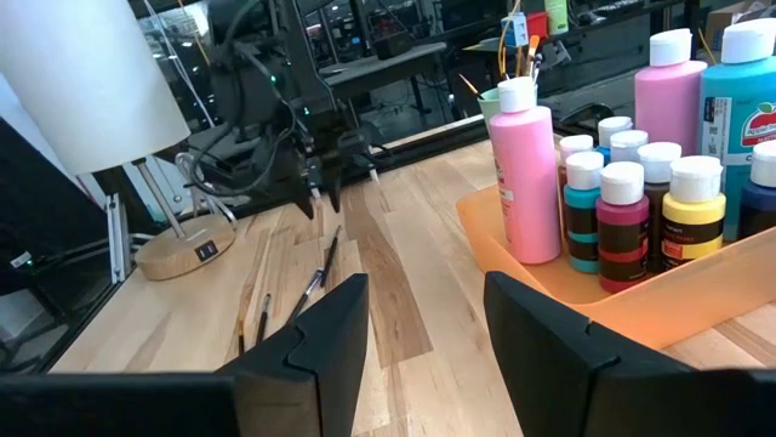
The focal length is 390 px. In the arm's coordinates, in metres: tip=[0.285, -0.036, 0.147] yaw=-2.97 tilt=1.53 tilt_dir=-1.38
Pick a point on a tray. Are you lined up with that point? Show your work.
Tray: at (631, 302)
Going straight down, the gripper lands: below the image
Gap right in the image ≈ 0.098 m
Gap up in the image ≈ 0.091 m
Image right, in the arm's axes = (cos(yaw), sin(yaw)) = (cos(-2.97), sin(-2.97)) = (-0.985, -0.171)
Image up, in the arm's axes = (-sin(yaw), cos(yaw)) = (0.171, -0.985)
Move = gap right × image right + gap up × image up = 0.098 × (-0.985, -0.171) + 0.091 × (0.171, -0.985) = (-0.081, -0.106) m
New position = tip + move = (0.285, -0.036) + (-0.081, -0.106) = (0.204, -0.142) m
Distance to move = √((-0.081)² + (-0.106)²) = 0.133 m
Lined up (within 0.02 m)? 0.133 ≥ 0.02, so no
